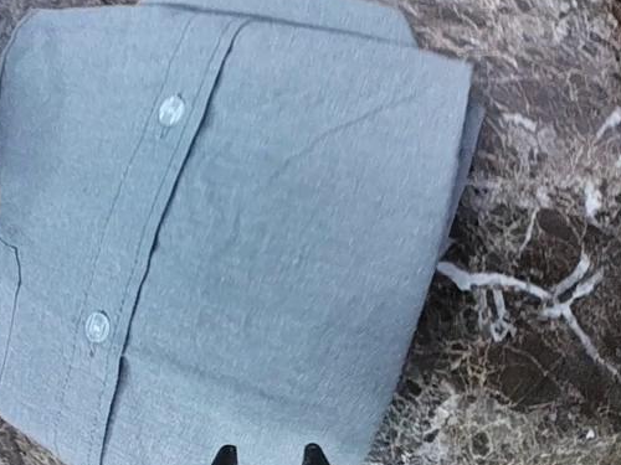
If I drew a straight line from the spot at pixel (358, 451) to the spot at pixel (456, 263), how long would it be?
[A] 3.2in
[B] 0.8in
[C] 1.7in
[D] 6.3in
[A]

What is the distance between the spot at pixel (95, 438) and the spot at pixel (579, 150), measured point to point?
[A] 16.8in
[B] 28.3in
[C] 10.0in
[C]

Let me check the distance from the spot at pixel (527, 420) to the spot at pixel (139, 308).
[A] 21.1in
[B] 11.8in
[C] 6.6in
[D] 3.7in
[C]

